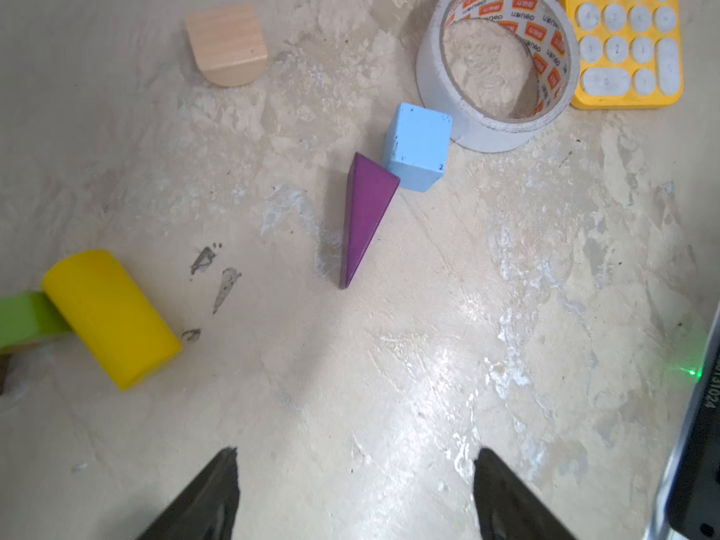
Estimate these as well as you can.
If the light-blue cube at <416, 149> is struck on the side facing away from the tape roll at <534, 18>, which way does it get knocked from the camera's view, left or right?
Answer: right
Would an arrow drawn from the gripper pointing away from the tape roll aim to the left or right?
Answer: left
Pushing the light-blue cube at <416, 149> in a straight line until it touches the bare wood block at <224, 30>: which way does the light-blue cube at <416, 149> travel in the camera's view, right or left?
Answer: left
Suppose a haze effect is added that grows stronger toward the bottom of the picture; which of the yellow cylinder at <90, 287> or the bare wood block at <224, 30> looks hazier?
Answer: the yellow cylinder
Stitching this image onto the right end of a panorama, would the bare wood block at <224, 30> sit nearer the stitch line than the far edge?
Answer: yes
